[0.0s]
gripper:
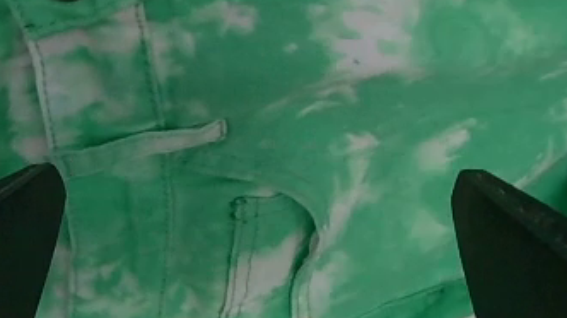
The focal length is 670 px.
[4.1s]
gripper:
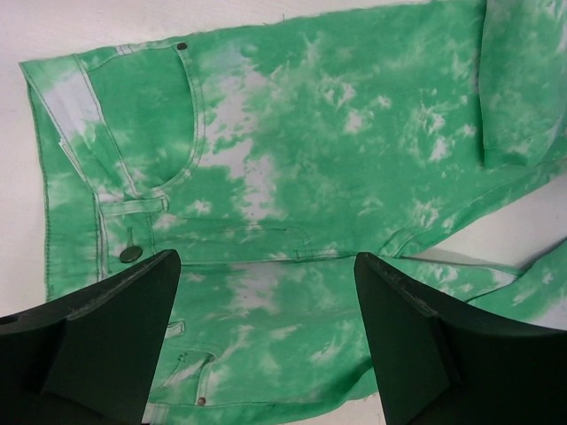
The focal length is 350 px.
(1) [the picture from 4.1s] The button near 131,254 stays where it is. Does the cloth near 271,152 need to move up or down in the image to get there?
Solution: down
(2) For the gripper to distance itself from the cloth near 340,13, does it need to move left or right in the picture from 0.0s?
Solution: left
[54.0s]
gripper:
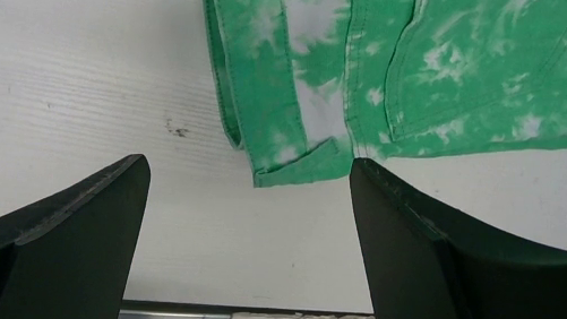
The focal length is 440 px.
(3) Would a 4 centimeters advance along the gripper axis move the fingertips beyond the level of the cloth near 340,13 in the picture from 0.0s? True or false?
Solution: False.
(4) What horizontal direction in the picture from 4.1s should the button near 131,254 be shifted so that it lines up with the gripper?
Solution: right
